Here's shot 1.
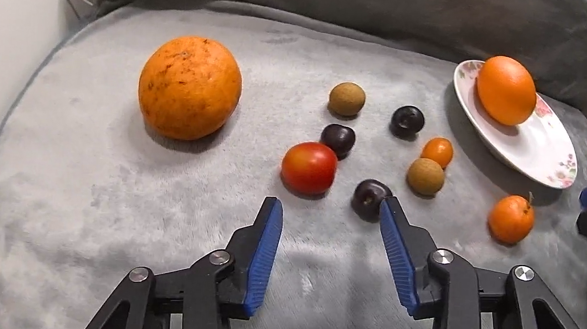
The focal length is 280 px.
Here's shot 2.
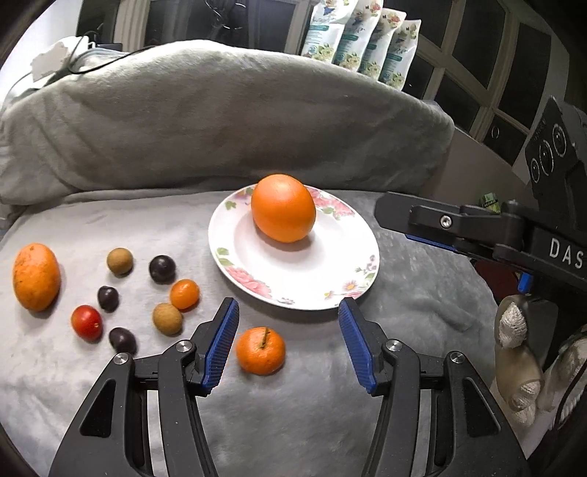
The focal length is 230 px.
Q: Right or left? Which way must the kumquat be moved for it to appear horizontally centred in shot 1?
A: left
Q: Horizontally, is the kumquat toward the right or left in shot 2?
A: left
